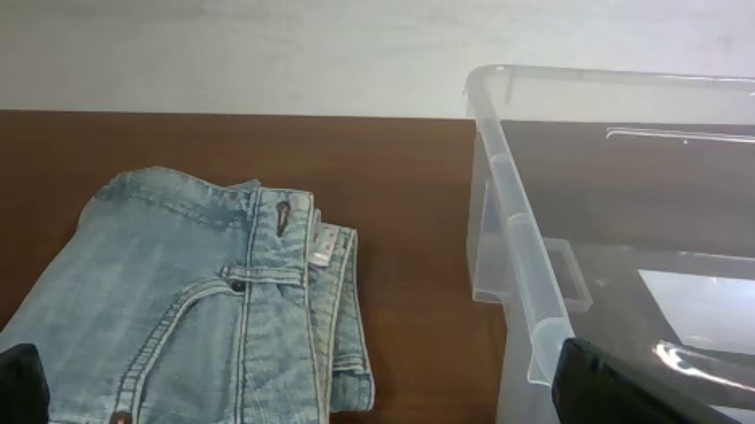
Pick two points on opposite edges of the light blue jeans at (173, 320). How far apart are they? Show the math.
Actual size ≈ 19.7 cm
Edges: (12, 320), (360, 320)
Size in pixels = 360 - 12 = 348 px
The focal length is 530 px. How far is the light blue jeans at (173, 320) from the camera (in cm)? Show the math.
Depth = focal length * actual size / size in pixels = 530 * 19.7 / 348 = 30.0 cm
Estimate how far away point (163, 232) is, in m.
0.35
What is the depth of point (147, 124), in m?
0.61
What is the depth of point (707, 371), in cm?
30.1
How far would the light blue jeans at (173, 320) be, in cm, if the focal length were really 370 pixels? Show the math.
Depth = focal length * actual size / size in pixels = 370 * 19.7 / 348 = 20.9 cm
